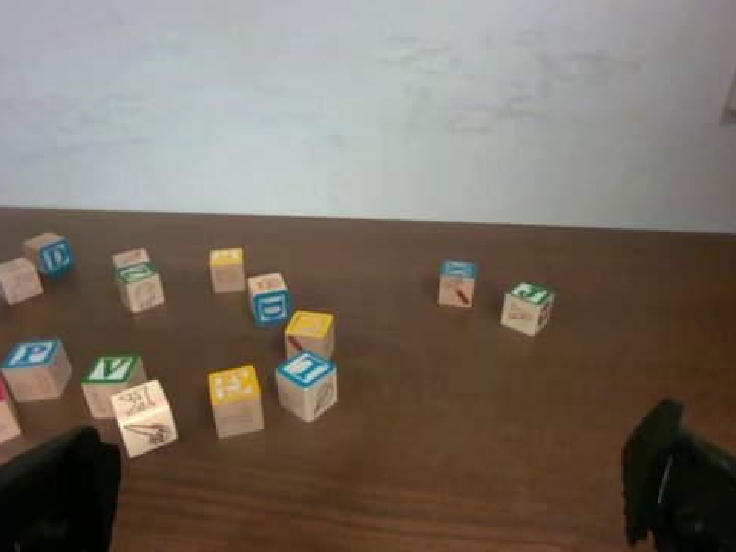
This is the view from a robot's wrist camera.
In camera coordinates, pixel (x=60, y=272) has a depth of 511 millimeters.
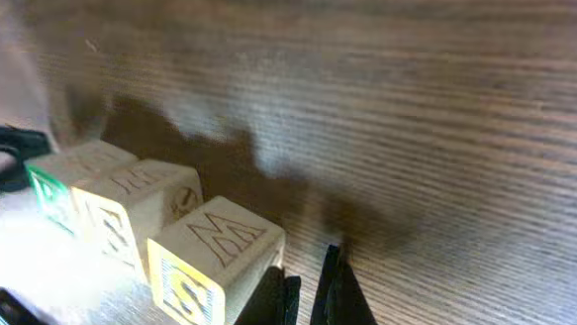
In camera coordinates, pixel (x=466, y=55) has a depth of 66 millimeters.
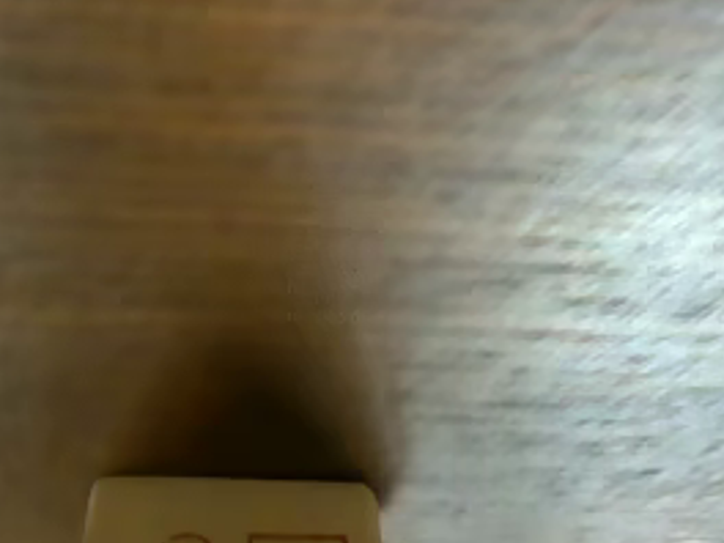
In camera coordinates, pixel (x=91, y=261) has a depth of 73 millimeters.
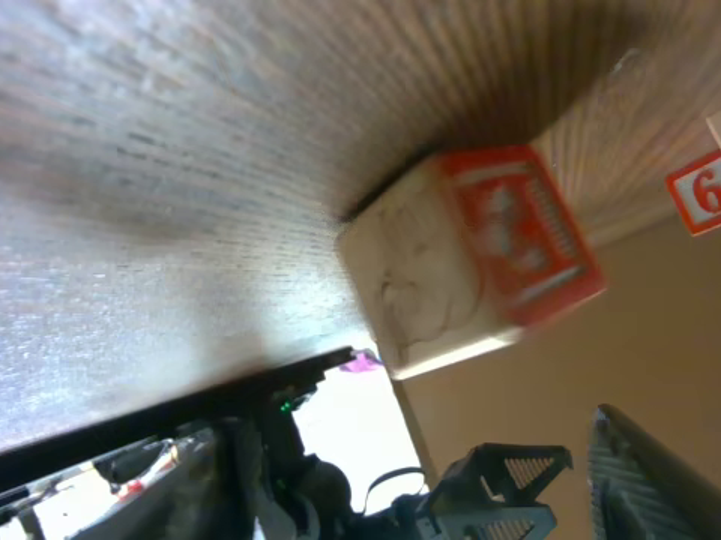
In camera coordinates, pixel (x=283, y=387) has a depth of 496 millimeters.
